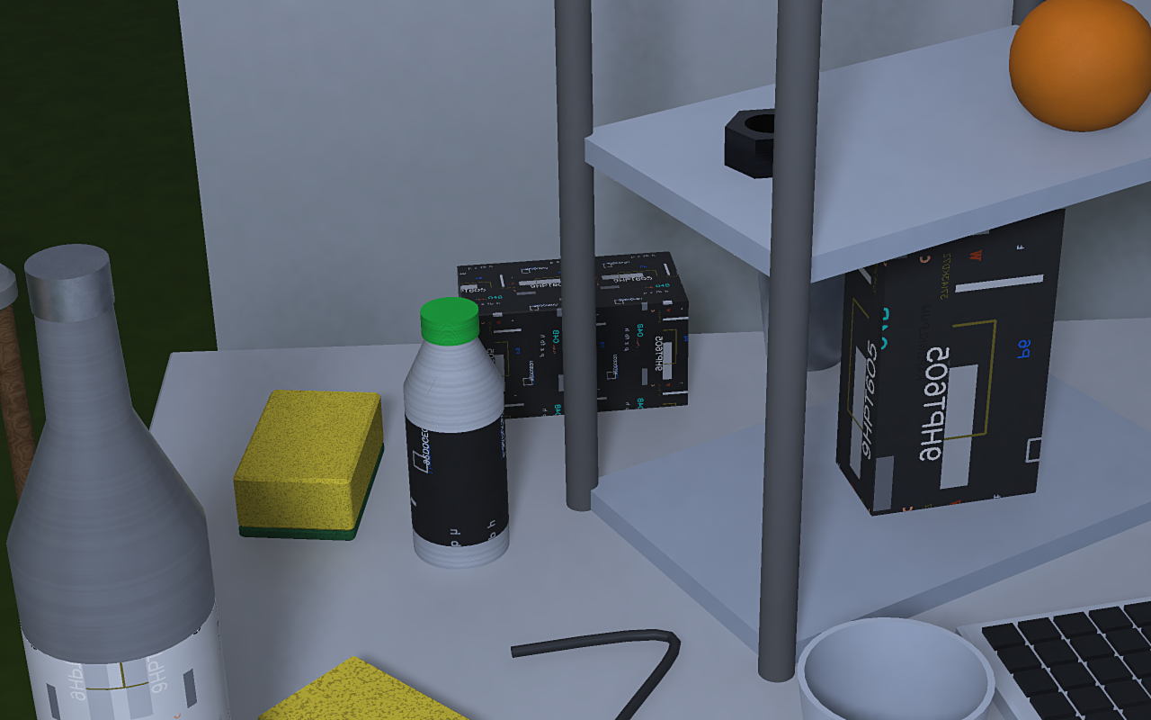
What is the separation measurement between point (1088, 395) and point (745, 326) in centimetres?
40.5

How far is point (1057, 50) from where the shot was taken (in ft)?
3.27

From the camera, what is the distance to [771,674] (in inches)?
39.46

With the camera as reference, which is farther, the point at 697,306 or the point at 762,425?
the point at 697,306

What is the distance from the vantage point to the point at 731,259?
1581 mm

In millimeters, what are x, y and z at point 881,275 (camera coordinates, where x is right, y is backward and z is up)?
(156, -1046, 43)

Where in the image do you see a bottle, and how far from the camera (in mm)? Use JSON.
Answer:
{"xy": [107, 528], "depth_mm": 759}

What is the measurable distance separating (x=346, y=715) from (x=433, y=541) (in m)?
0.16

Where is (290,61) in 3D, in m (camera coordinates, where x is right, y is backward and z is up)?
(-0.207, -1.490, 0.217)

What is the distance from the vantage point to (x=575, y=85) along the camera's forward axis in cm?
102.4

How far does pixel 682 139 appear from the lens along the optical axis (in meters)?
1.03

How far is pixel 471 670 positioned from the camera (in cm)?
101.6

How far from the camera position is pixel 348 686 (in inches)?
38.10

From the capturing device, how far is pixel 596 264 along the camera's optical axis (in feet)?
4.12

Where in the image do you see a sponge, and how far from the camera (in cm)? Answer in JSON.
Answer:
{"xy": [309, 465], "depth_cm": 111.7}

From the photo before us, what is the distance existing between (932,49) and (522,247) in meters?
0.49

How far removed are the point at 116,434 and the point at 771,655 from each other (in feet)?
1.23

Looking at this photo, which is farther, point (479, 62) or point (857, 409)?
point (479, 62)

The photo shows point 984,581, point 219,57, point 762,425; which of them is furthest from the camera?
point 219,57
